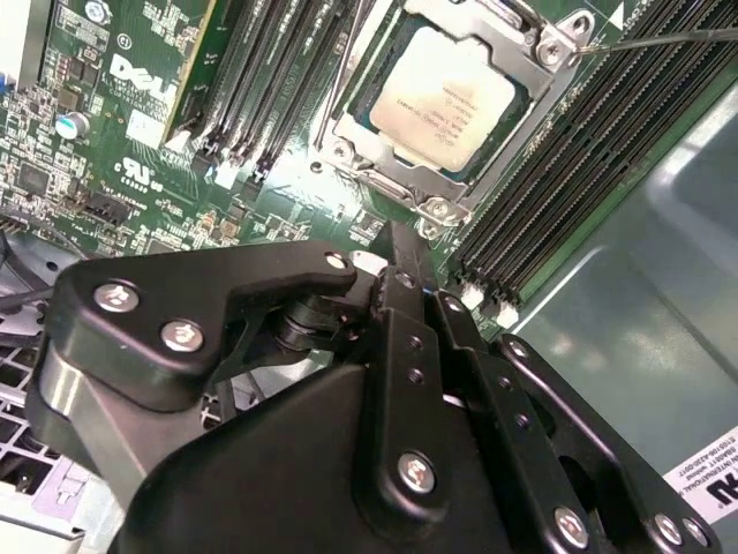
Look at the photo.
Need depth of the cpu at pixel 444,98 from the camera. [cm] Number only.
16.7

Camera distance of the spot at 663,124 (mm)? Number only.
176

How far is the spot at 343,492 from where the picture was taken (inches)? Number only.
2.5

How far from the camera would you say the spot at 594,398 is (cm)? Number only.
16.5

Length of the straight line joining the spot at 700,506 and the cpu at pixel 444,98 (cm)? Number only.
14.7

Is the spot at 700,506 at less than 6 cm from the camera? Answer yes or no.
no

